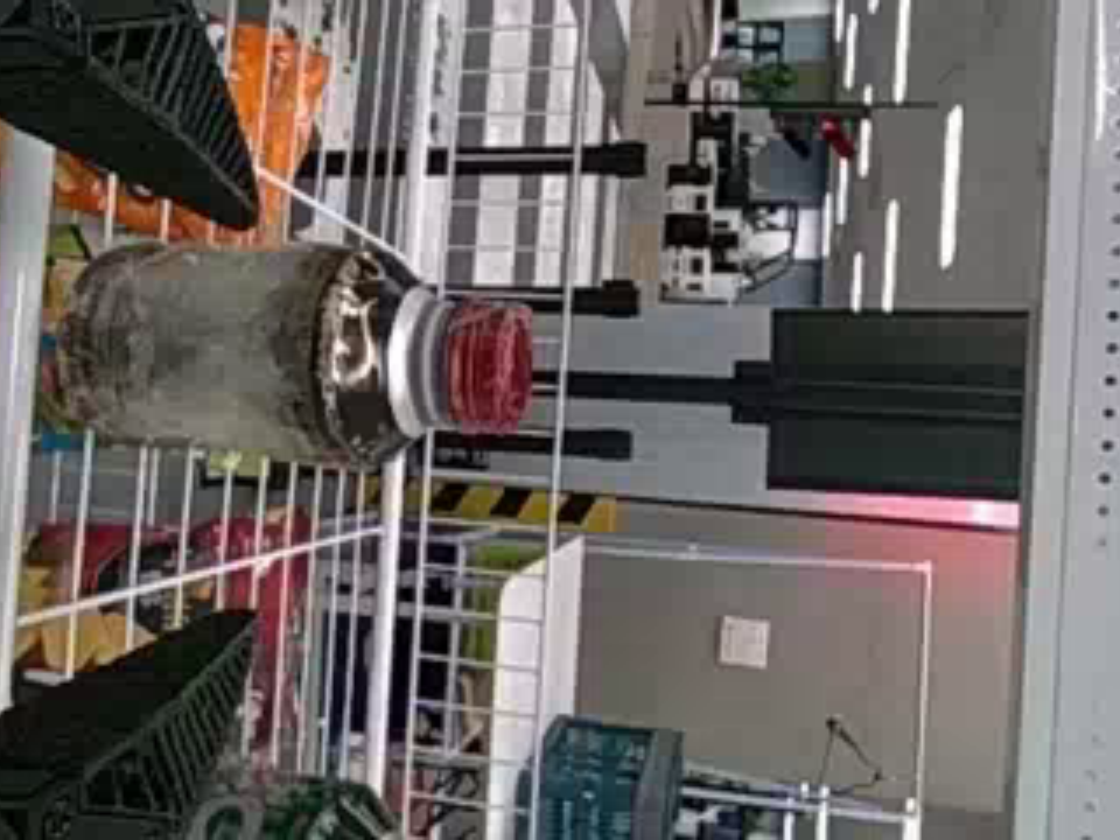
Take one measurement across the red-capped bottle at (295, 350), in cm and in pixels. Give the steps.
Real size ≈ 6.2 cm
Edges: (282, 461), (308, 242)
Apparent size = √((308 - 282)² + (461 - 242)²) = 221 px
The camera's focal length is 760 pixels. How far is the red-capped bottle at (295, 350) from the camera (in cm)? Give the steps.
Depth = focal length · real size / apparent size = 760 · 6.2 / 221 = 21.3 cm
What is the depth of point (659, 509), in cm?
209.1
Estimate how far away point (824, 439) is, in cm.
136.0
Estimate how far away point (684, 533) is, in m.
2.067
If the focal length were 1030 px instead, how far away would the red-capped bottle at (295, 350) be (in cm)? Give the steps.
Depth = focal length · real size / apparent size = 1030 · 6.2 / 221 = 28.9 cm
